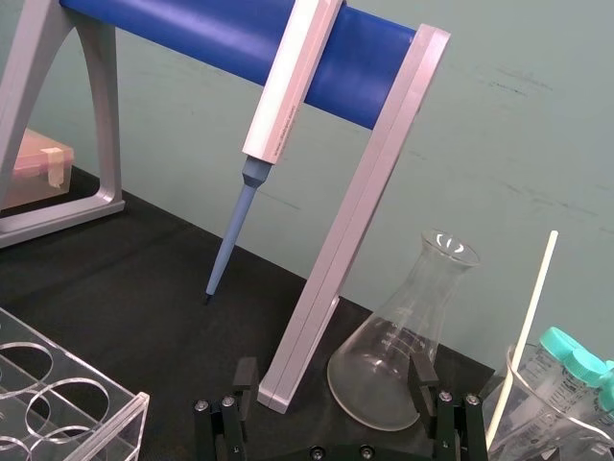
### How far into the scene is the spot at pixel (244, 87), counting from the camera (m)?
0.69 m

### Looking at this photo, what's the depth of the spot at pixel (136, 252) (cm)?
39 cm

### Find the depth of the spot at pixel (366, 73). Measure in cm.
24 cm

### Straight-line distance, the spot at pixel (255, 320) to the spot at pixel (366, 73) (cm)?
24 cm

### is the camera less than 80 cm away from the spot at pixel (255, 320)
Yes

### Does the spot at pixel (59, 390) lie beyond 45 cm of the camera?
No

